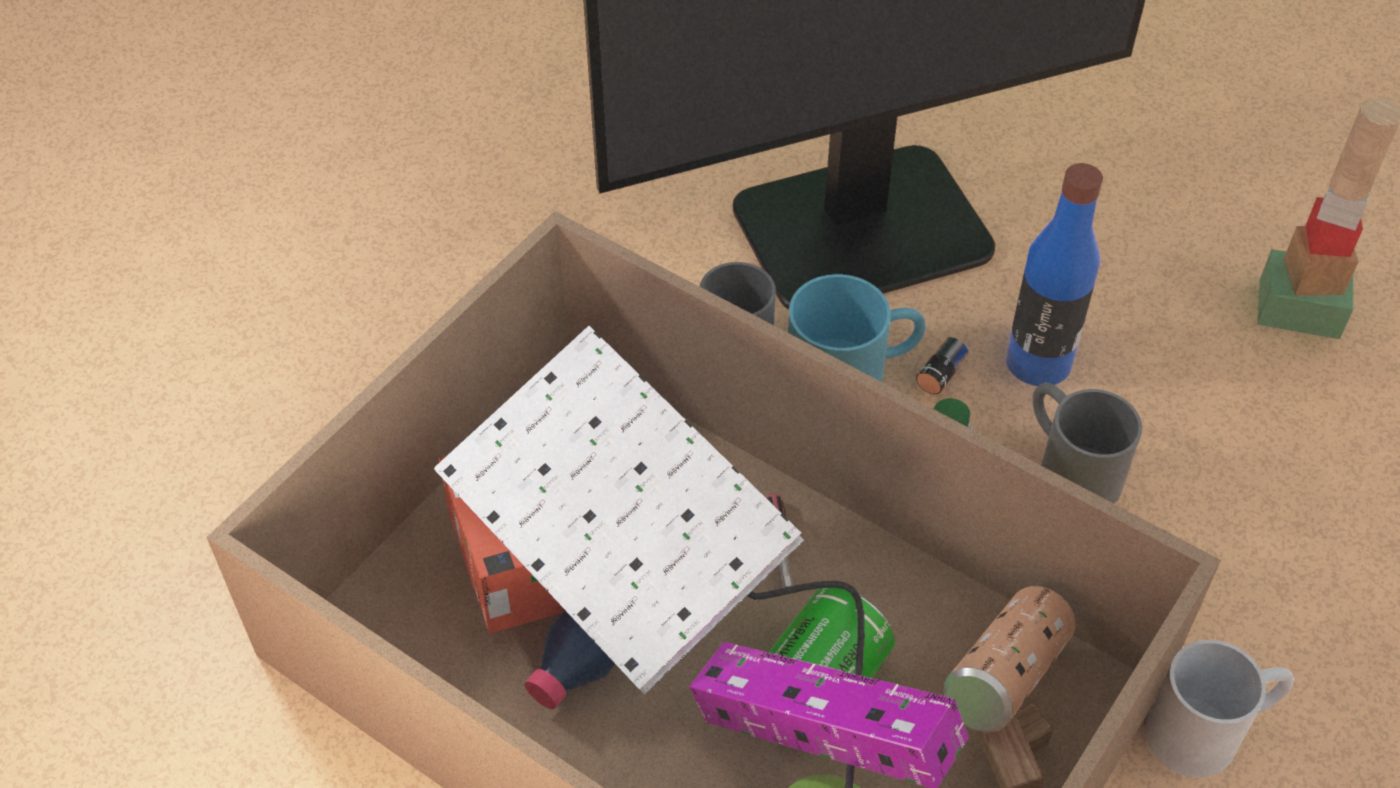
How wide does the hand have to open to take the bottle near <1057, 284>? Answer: Roughly 0.06 m
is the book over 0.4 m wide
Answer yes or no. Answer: No
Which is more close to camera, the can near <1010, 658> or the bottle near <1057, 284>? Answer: The can
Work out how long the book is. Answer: Roughly 0.24 m
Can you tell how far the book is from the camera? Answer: Roughly 1.23 m
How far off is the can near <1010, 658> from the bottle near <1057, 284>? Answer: Roughly 0.35 m
